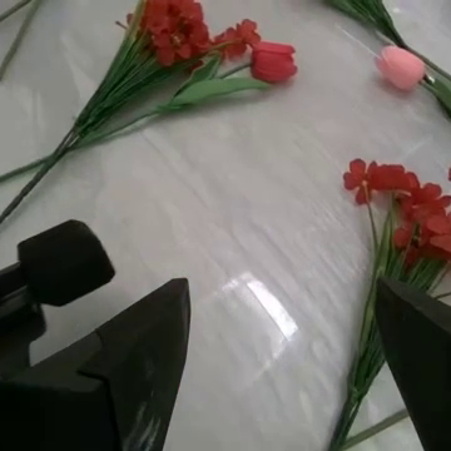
Operator: To center the gripper on the red clustered-blossom spray, go left or right?
Robot: right
Operator: Would the jaws have to travel up or down in the wrist-cam image to be aimed directly at the pink tulip?
Robot: up
Operator: Tell me whether the pink tulip sits left of the fingers. Write 1 for yes and 0 for no.
Robot: 0
